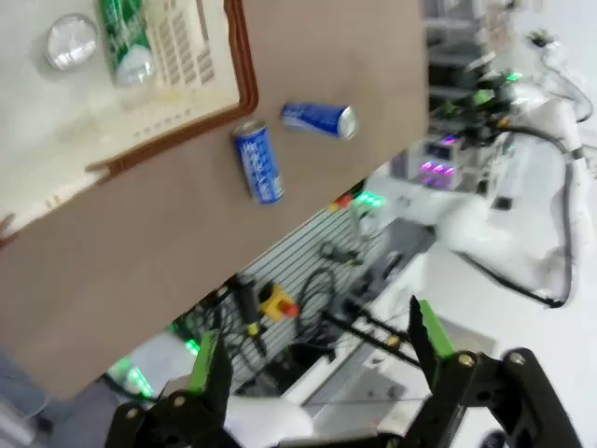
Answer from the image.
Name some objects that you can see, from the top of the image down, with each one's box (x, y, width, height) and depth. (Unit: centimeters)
- green soda can: [101, 0, 55, 86], 30.9 cm
- white brown tray: [0, 0, 257, 240], 32.5 cm
- silver can: [46, 14, 52, 57], 20.3 cm
- blue soda can: [282, 103, 76, 37], 50.2 cm
- blue soda can: [232, 120, 52, 84], 50.6 cm

